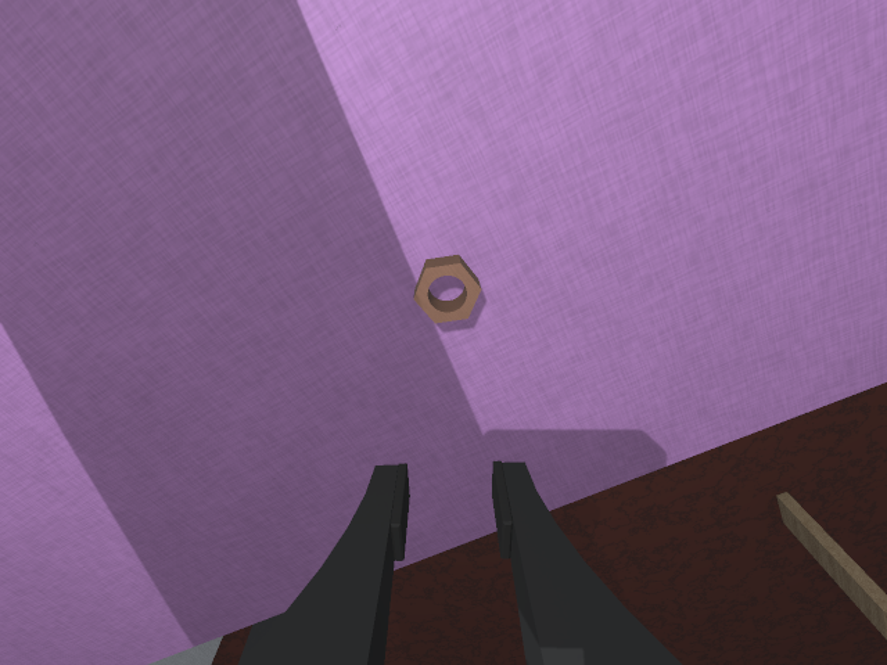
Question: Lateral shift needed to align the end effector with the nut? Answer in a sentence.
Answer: The horizontal offset in the image from the tool tip to the nut is 0.3 centimeters right.

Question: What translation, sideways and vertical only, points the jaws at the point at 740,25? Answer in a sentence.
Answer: Depth aside, aligning with the point at 740,25 needs a move of 10.5 centimeters right and 11.6 centimeters up.

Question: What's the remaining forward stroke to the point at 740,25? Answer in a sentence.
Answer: Depth-wise, along the approach, the point at 740,25 lies in front of the fingers by 10.0 centimeters.

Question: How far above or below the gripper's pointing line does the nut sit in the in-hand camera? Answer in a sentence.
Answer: Seen from the wrist camera, the nut sits off the gripper axis vertically, at 1.1 centimeters up.

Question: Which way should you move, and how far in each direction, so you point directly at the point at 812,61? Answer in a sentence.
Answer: The sideways and vertical offset from the gripper's axis to the point at 812,61 is 13.6 centimeters right and 10.6 centimeters up.

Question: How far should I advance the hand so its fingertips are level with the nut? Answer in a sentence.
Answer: In the gripper's forward direction, the gap from the tips to the nut measures 9.4 centimeters.

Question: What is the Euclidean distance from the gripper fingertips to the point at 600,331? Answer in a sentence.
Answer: Distance from the claw tips to the point at 600,331 is estimated at 12.7 centimeters.

